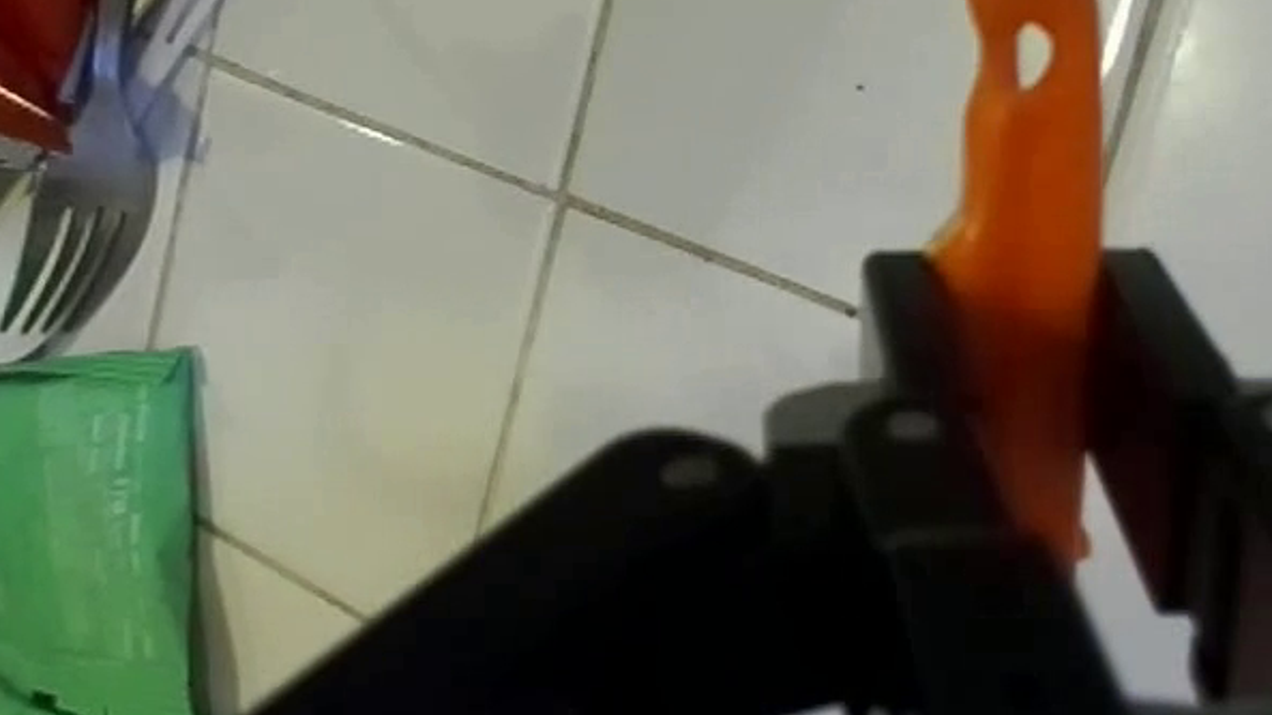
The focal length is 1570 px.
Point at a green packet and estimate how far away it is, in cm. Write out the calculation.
Location: (52, 441)
Edge pixels: (52, 361), (52, 705)
Span in pixels = 705 - 361 = 344 px
Real span ≈ 8.9 cm
Distance = focal length · real span / span in pixels = 1570 · 8.9 / 344 = 40.6 cm
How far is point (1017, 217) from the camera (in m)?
0.160
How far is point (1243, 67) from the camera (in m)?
0.267
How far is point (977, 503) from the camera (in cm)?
11.6
